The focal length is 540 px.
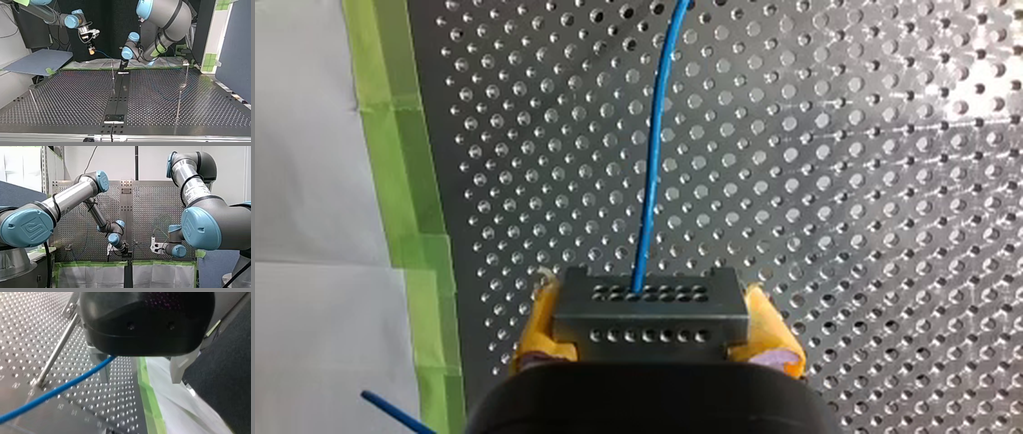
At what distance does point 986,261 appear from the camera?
35.2 centimetres

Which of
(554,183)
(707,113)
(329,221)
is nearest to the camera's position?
(707,113)

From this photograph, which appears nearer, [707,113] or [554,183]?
[707,113]

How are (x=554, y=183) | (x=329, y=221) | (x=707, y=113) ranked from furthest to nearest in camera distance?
1. (x=329, y=221)
2. (x=554, y=183)
3. (x=707, y=113)

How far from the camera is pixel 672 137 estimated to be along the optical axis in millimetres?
367

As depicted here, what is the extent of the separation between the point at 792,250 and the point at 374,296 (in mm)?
324

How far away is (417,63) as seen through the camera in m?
0.39

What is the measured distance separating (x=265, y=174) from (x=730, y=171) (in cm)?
36.1

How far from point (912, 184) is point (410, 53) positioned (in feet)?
1.15

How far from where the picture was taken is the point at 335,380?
0.47 metres

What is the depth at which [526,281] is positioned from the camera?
411 mm

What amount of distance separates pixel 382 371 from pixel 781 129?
36.9 centimetres

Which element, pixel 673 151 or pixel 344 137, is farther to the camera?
pixel 344 137

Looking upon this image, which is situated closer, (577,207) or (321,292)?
(577,207)

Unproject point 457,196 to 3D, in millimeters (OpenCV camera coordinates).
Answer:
(-136, -27, 403)

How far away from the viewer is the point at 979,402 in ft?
1.22

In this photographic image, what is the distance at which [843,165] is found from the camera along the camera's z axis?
13.99 inches

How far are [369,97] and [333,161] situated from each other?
0.197 feet

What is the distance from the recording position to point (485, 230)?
0.41m

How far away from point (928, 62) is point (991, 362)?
201mm

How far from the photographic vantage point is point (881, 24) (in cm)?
33.2

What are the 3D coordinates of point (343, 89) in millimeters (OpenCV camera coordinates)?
(-218, -105, 401)

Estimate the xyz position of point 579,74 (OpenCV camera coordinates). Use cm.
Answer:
(-4.1, -10.6, 36.9)
